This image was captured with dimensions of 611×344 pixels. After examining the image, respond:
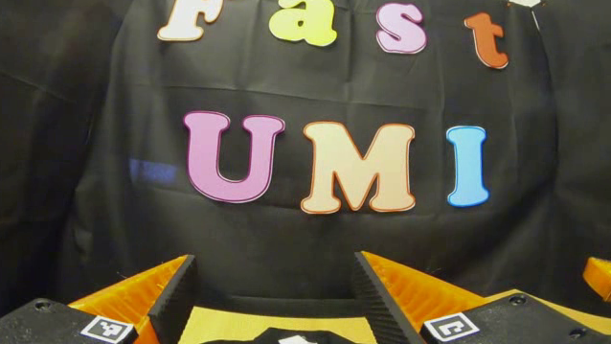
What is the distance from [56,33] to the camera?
513 mm

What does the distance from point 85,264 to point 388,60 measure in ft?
4.044

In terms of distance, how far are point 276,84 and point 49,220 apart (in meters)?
0.832

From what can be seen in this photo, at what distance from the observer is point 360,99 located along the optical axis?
861 millimetres

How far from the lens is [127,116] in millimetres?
895

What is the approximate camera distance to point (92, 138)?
82.4cm

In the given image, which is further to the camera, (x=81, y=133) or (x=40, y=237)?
(x=81, y=133)

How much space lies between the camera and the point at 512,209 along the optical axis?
806 mm

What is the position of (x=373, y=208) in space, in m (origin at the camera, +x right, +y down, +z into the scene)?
(0.192, 0.121, 0.840)

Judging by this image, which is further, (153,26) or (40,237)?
(153,26)

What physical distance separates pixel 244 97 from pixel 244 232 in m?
0.453

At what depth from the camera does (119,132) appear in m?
0.878

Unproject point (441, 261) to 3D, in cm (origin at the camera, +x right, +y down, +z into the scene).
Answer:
(42.2, 33.4, 84.9)

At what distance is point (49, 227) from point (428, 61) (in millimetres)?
1289

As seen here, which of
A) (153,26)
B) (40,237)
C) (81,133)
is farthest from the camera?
(153,26)

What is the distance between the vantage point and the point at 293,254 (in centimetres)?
84.5

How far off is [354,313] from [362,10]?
1.108 meters

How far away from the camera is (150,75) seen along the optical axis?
2.941ft

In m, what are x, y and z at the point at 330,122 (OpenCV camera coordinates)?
(0.073, -0.159, 0.851)

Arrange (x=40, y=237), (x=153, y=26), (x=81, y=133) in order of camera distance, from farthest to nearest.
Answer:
(x=153, y=26), (x=81, y=133), (x=40, y=237)

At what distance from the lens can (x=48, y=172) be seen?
0.615 meters

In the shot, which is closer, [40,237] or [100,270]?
[40,237]

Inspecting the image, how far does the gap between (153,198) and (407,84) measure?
88.5cm
